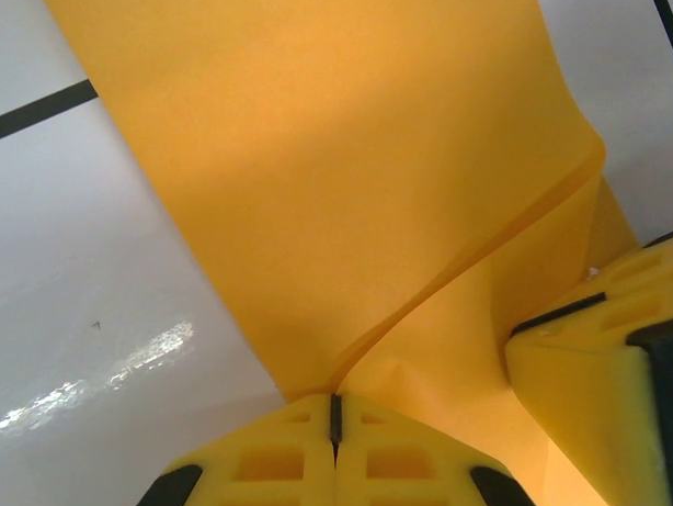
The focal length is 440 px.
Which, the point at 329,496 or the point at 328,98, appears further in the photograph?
the point at 328,98

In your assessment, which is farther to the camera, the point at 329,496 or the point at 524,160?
the point at 524,160

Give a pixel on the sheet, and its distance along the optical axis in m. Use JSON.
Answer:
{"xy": [343, 180], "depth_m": 0.094}

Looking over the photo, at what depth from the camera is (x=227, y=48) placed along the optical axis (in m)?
0.09

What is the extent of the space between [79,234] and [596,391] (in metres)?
0.10

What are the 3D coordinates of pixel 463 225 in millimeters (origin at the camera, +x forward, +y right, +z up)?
(99, 29, 6)

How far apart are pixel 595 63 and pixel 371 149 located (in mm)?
63

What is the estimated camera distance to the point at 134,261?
0.09 meters

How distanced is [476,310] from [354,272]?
0.097 feet

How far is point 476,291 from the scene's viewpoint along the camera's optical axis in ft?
0.32

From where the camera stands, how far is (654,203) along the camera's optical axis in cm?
11.1

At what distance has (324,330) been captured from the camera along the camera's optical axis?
93 millimetres

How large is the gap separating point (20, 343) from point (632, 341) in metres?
0.11

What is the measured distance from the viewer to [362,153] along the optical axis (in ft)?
0.31

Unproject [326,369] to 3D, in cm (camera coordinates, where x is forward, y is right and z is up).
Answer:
(9.3, -0.2, -2.5)

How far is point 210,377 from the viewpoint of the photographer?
0.296ft

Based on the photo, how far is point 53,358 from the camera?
0.276 ft
